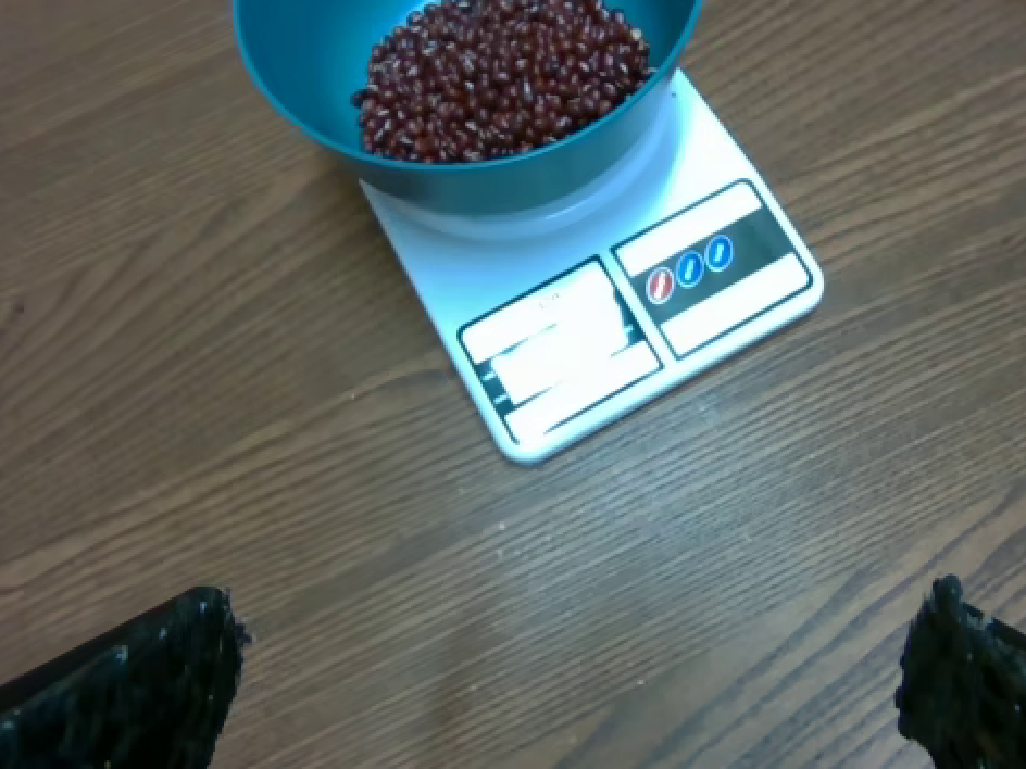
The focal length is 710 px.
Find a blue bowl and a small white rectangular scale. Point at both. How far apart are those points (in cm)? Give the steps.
Blue bowl: at (311, 29), depth: about 28.1 cm
Small white rectangular scale: at (592, 294), depth: about 29.3 cm
Gap in the image plane: about 15.4 cm
Depth gap = 29.3 - 28.1 = 1.2 cm
Straight-line distance = sqrt(gap in the image plane^2 + depth gap^2) = sqrt(15.4^2 + 1.2^2) = 15.4 cm
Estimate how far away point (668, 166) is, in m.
0.305
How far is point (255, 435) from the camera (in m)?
0.306
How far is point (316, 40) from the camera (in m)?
0.284
